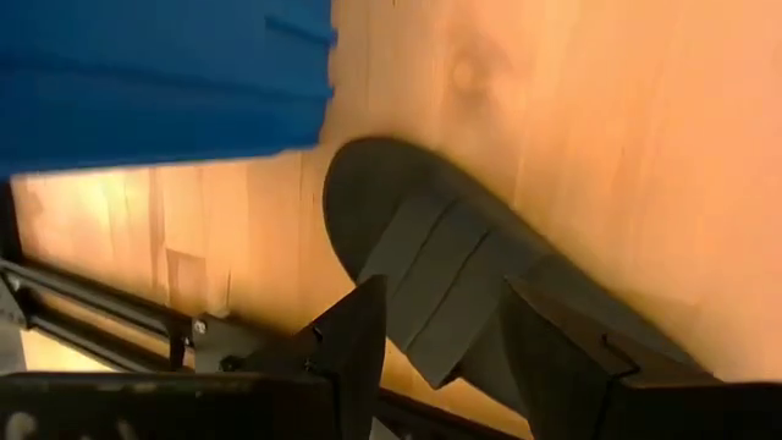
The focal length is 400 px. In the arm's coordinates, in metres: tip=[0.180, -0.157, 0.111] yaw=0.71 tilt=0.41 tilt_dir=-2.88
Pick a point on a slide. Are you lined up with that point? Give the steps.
Slide: pixel (464, 287)
Going straight down, the gripper lands at: (485, 231)
Error right in the picture ≈ -0.008 m
Error up in the picture ≈ -0.028 m
Picture right, in the arm's axes = (cos(yaw), sin(yaw)) = (cos(0.71), sin(0.71)) = (0.758, 0.652)
Picture up, in the arm's axes = (-sin(yaw), cos(yaw)) = (-0.652, 0.758)
Move = error right × picture right + error up × picture up = -0.008 × (0.758, 0.652) + (-0.028) × (-0.652, 0.758) = (0.012, -0.026) m
Goal = tip + move = (0.180, -0.157) + (0.012, -0.026) = (0.192, -0.183) m
Distance to move = √(0.012² + (-0.026)²) = 0.029 m
Lined up (within 0.02 m)? 0.029 ≥ 0.02, so no
